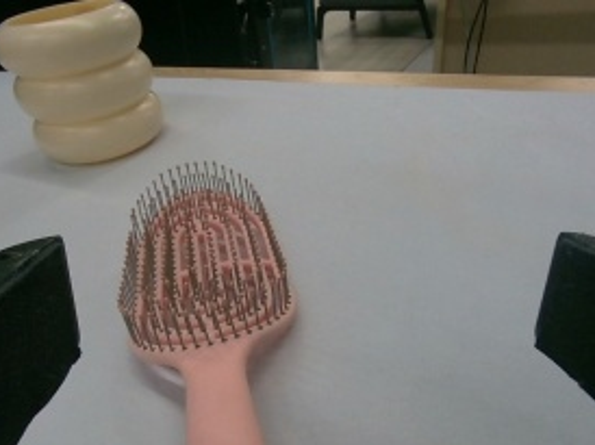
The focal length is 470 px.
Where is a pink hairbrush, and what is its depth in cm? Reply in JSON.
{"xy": [207, 300], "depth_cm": 19.6}
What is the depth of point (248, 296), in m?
0.196
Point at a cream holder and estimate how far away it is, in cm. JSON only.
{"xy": [68, 44], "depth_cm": 30.5}
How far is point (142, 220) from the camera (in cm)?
27.9
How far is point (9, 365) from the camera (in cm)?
7.0
